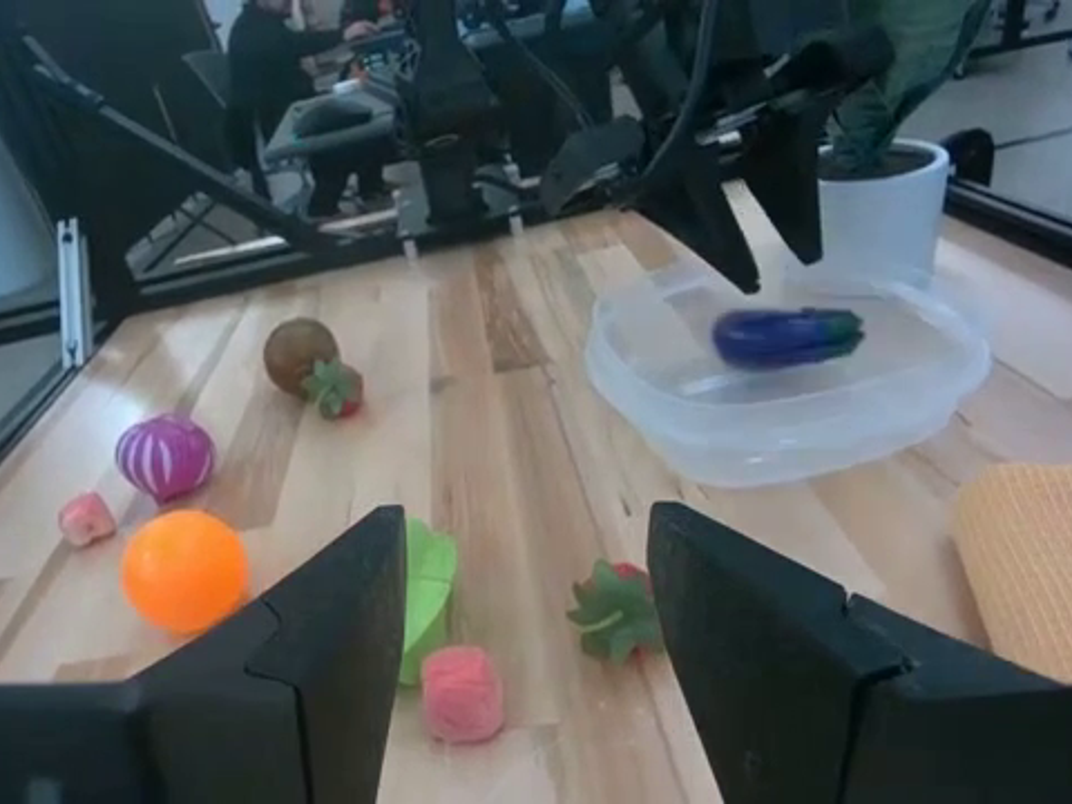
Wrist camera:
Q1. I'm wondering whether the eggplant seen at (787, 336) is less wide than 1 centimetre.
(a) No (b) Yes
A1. a

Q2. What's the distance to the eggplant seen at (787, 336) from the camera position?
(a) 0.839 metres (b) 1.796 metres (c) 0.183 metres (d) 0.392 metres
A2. d

